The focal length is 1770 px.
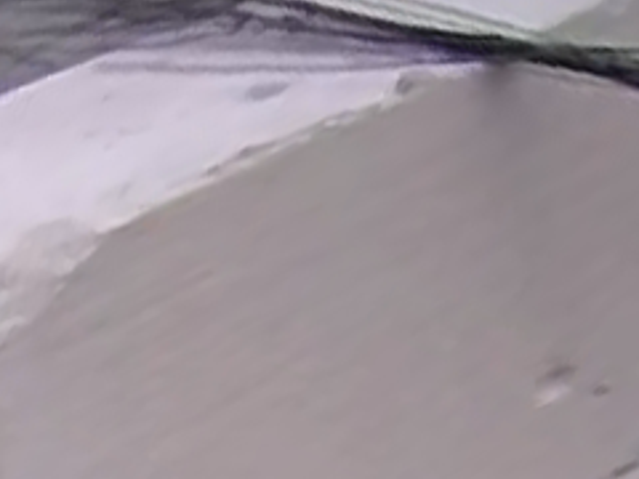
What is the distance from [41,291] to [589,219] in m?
0.267

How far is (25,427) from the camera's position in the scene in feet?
1.398

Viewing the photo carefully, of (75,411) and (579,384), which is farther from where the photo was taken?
(579,384)

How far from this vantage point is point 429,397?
1.859 ft

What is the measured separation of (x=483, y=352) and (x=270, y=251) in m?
0.121

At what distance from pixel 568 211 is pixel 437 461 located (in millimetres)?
102

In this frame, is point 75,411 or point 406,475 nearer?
point 75,411

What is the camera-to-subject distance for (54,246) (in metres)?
0.429

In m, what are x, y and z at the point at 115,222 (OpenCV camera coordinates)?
(-0.050, -0.004, 0.436)

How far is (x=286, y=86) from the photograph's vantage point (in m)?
0.513

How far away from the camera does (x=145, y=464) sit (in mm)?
465

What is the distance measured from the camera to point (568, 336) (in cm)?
62.5

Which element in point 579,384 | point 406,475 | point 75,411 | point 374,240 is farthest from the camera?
point 579,384

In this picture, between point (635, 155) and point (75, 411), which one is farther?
point (635, 155)

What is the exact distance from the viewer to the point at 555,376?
619mm

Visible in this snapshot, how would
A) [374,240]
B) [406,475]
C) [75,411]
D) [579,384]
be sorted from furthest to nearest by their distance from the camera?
1. [579,384]
2. [406,475]
3. [374,240]
4. [75,411]

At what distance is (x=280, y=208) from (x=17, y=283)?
89 millimetres

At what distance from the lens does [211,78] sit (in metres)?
0.517

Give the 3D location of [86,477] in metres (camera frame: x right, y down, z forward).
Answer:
(-0.059, 0.060, 0.449)

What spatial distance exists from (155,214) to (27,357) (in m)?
0.049

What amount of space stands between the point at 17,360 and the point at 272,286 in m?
0.094

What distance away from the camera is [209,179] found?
1.489ft

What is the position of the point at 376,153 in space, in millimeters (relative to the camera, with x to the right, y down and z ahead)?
(16, -25, 502)
